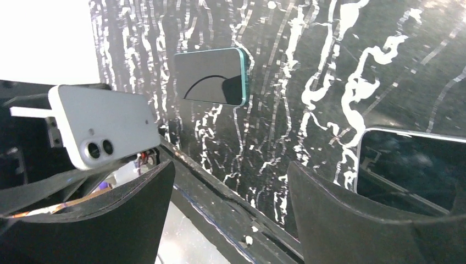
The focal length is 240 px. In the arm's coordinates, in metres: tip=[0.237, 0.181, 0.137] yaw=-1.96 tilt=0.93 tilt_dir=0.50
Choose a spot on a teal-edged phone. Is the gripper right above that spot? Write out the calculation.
Teal-edged phone: pixel (211, 70)
Spot straight below the gripper: (325, 125)
Offset right in the image ≈ -0.168 m
Offset up in the image ≈ 0.044 m
Image right, in the arm's axes = (cos(yaw), sin(yaw)) = (cos(-1.96), sin(-1.96)) = (-0.379, -0.925)
Image up, in the arm's axes = (-sin(yaw), cos(yaw)) = (0.925, -0.379)
Move = offset right * image right + offset up * image up = -0.168 * (-0.379, -0.925) + 0.044 * (0.925, -0.379) = (0.104, 0.139) m
New position = tip + move = (0.237, 0.181) + (0.104, 0.139) = (0.341, 0.320) m
Distance to move = sqrt(0.104^2 + 0.139^2) = 0.174 m
Lined up (within 0.02 m)? 0.174 >= 0.02, so no
